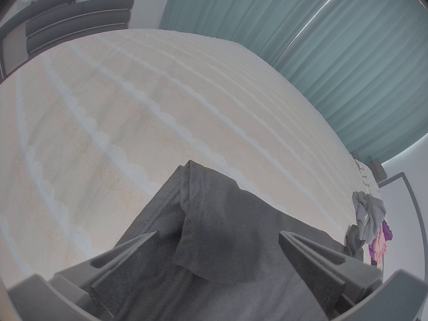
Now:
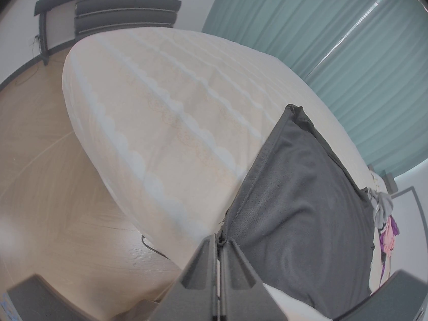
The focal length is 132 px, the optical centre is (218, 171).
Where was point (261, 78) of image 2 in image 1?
[165, 71]
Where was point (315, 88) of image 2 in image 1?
[287, 74]
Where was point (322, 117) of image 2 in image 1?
[288, 109]
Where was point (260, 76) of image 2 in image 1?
[166, 69]
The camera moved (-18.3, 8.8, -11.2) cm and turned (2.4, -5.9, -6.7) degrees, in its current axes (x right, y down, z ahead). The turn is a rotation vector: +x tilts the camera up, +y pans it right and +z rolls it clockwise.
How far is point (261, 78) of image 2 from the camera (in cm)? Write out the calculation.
In image 1: (165, 71)
Lens distortion: too large to triangulate
Depth by eye ≈ 32.8 cm
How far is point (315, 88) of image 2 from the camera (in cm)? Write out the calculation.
In image 1: (287, 74)
Lens distortion: too large to triangulate
Depth by eye ≈ 109.5 cm
